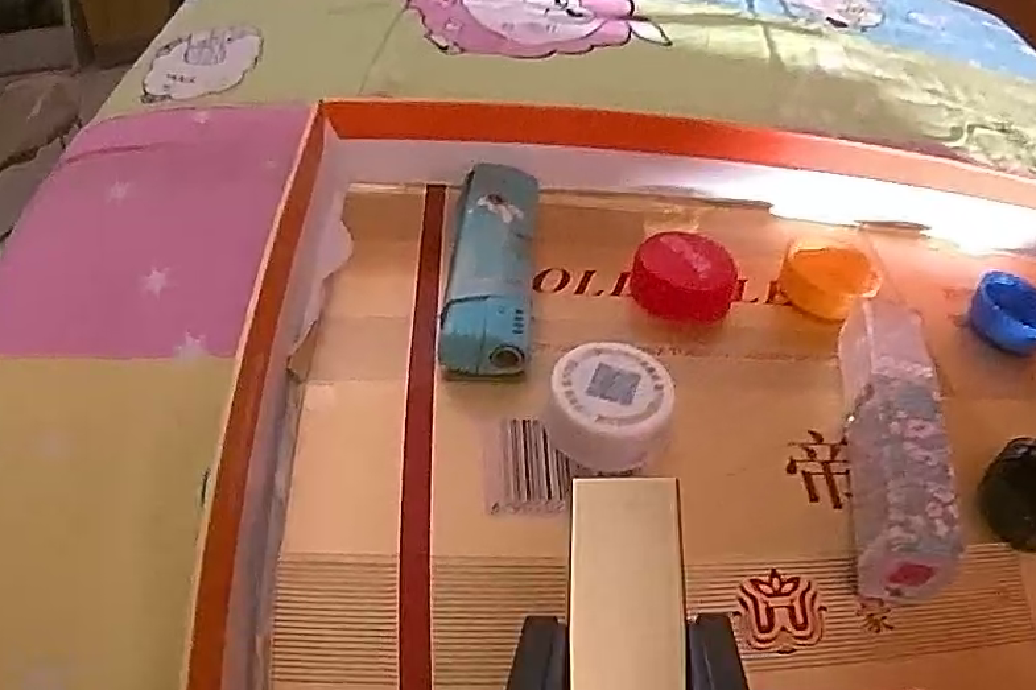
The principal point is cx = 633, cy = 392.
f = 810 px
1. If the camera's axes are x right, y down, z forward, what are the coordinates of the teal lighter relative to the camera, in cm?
[-3.8, -5.7, 21.8]
